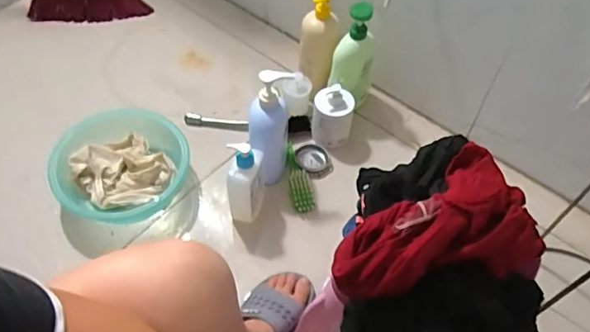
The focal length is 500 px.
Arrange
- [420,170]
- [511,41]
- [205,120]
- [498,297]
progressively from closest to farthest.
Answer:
[498,297] → [420,170] → [511,41] → [205,120]

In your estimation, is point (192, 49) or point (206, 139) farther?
point (192, 49)

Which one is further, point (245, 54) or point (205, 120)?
point (245, 54)

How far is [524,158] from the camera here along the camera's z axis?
1040 mm

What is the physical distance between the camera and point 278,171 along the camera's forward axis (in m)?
1.057

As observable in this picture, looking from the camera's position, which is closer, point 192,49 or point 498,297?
point 498,297

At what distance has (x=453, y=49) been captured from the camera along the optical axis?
1032 mm

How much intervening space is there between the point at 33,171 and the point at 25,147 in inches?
2.92

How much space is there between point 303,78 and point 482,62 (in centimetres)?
38.4

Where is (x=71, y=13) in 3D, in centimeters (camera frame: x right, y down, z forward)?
(-59.7, -40.7, 134.3)

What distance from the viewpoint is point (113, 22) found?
1362 millimetres

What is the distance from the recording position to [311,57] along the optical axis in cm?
113.7

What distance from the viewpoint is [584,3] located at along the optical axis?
2.692 feet

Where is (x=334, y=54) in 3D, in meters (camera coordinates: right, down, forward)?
(0.085, -0.242, 1.078)

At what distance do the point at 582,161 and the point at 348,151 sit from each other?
18.70 inches

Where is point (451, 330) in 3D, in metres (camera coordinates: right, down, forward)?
(0.149, 0.157, 0.471)

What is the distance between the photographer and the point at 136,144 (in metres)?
1.065

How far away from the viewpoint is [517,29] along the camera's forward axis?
0.921 metres

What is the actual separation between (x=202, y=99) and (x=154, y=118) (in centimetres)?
20.8

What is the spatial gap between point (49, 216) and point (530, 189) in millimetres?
1104

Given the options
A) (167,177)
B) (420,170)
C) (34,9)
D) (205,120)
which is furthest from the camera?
(34,9)

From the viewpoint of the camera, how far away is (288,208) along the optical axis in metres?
1.029

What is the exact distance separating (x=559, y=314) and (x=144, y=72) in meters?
1.074
